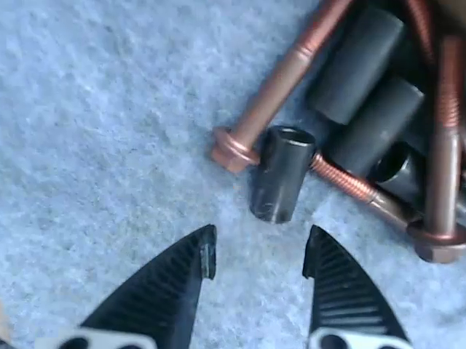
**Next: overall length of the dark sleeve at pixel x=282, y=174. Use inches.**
Approx. 1.5 inches

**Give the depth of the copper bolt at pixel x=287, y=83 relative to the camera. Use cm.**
Approx. 11.2 centimetres

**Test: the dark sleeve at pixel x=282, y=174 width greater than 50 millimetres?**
No

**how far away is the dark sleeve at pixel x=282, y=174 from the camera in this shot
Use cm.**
Approx. 12.0 centimetres

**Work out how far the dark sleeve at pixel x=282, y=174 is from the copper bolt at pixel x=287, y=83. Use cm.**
Approx. 3.2 centimetres

